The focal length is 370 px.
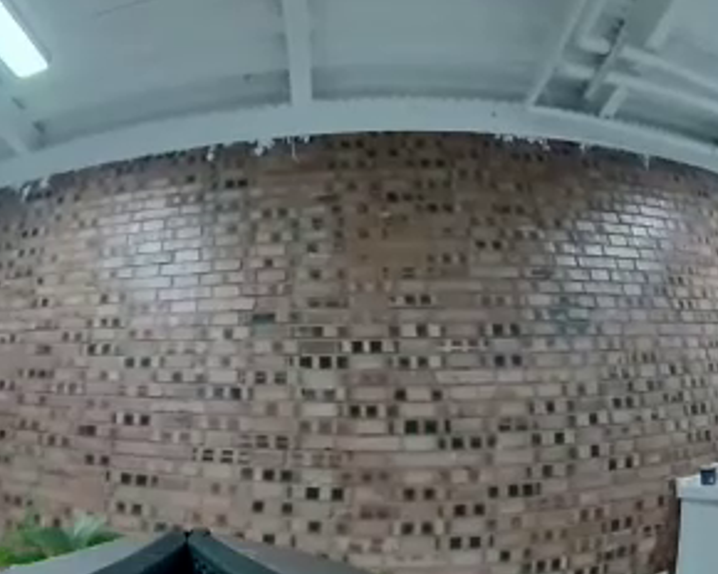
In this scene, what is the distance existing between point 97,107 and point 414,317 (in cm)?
227.8

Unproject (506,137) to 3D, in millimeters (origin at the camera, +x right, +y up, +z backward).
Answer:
(859, 826, -2223)

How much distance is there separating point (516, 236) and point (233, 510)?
1786mm

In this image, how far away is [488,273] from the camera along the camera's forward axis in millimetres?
1846

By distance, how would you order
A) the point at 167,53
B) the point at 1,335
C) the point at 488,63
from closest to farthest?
the point at 1,335 < the point at 167,53 < the point at 488,63

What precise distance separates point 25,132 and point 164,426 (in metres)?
2.239

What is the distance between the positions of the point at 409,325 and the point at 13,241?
2200 millimetres

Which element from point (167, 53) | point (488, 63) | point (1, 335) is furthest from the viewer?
point (488, 63)

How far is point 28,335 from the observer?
1354mm

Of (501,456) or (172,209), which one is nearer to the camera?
(501,456)

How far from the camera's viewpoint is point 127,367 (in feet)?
4.599

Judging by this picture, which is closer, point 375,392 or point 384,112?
point 375,392

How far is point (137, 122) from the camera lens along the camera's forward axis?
2.144m

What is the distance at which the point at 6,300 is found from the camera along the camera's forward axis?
1396 millimetres

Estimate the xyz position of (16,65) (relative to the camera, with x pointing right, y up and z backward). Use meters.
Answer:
(-1.403, 1.129, -1.120)

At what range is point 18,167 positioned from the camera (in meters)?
1.719

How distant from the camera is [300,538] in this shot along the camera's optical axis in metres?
1.290

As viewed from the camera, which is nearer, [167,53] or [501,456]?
[501,456]

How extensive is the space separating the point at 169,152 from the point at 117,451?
1.642 meters

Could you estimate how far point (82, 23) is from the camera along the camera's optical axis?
1.432 m

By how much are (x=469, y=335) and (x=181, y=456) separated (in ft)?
4.343

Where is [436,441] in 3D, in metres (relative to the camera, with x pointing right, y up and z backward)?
(0.342, -0.602, -1.525)

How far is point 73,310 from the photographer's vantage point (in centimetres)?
145.0
